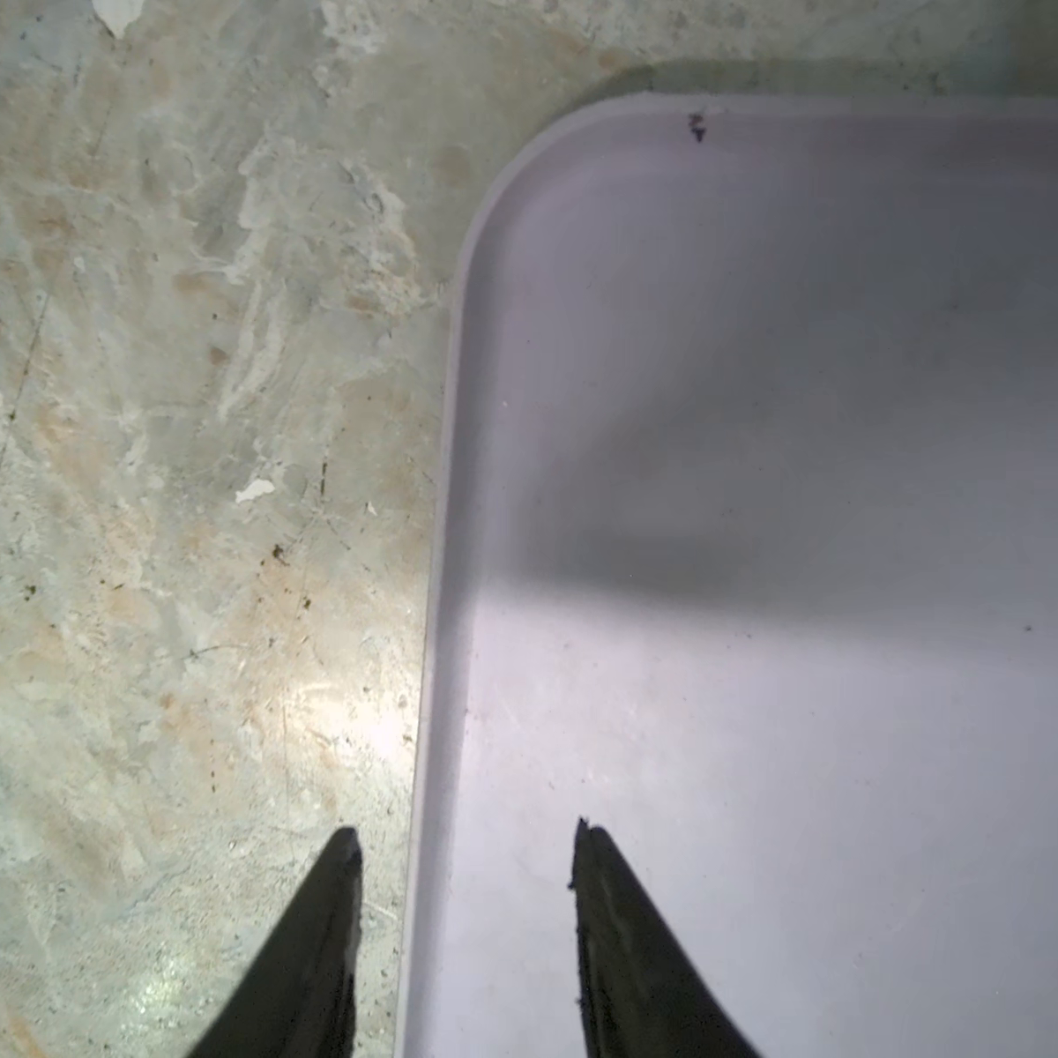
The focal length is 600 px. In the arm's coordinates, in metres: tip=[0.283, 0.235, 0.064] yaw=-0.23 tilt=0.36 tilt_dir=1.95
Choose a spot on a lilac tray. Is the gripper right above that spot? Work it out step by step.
Lilac tray: pixel (861, 585)
Spot straight below the gripper: (504, 698)
Offset right in the image ≈ 0.076 m
Offset up in the image ≈ 0.031 m
Image right, in the arm's axes = (cos(yaw), sin(yaw)) = (cos(-0.23), sin(-0.23)) = (0.974, -0.228)
Image up, in the arm's axes = (-sin(yaw), cos(yaw)) = (0.228, 0.974)
Move = offset right × image right + offset up × image up = 0.076 × (0.974, -0.228) + 0.031 × (0.228, 0.974) = (0.081, 0.013) m
Target = tip + move = (0.283, 0.235) + (0.081, 0.013) = (0.364, 0.248) m
Length of the move = √(0.081² + 0.013²) = 0.082 m
Lined up (within 0.02 m)? 0.082 ≥ 0.02, so no
